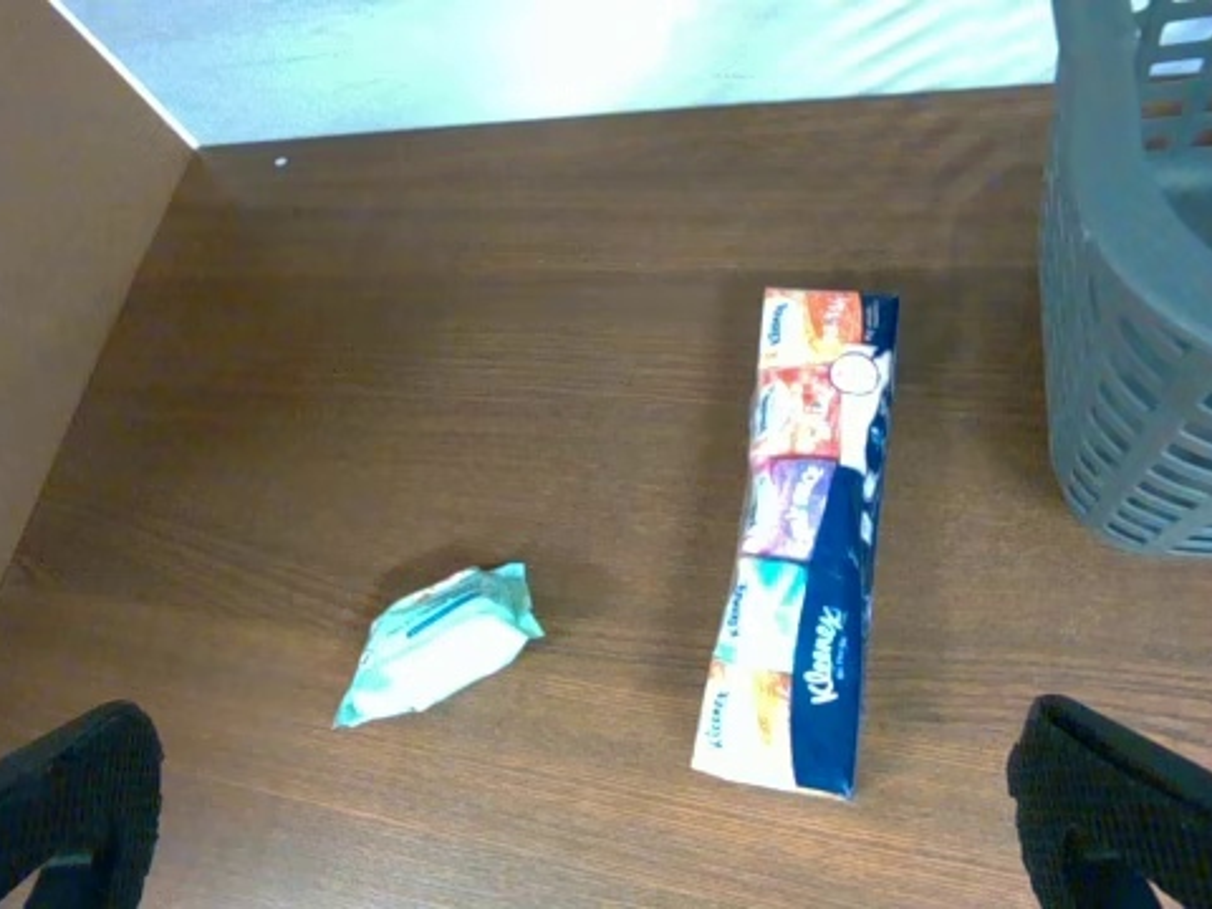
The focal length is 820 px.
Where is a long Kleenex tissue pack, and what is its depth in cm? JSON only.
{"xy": [781, 710], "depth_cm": 38.2}
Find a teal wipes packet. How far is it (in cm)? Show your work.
Location: (455, 629)
Edges: (351, 684), (530, 595)
Size in the image = sqrt((530 - 351)^2 + (684 - 595)^2) = 200 px
True size: about 11.0 cm
Depth = focal length * true size / size in the image = 820 * 11.0 / 200 = 45.1 cm
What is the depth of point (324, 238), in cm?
67.3
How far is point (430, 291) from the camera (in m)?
0.619
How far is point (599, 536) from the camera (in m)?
0.504
